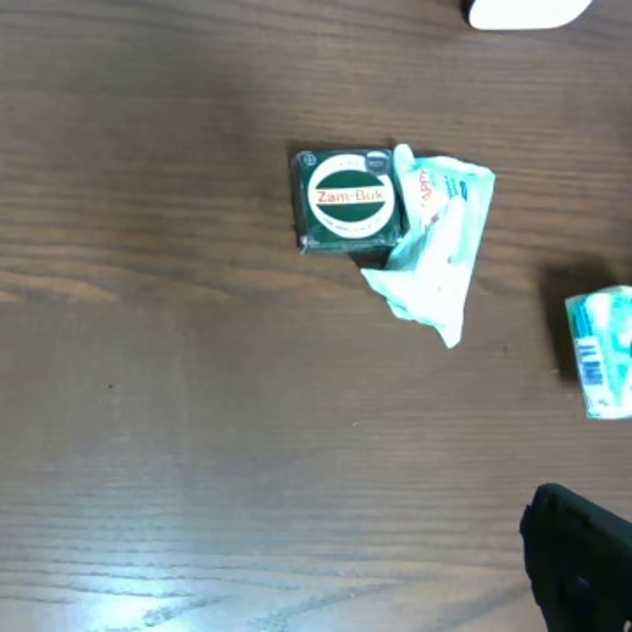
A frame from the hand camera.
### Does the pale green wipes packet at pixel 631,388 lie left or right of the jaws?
right

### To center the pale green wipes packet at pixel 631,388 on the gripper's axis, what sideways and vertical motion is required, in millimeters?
242 to the right, 123 down

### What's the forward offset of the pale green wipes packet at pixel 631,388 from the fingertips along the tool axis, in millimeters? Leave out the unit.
227

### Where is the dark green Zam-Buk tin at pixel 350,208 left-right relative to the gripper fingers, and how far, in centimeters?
6.7 to the right

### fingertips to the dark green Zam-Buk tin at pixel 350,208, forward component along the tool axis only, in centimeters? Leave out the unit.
28.4

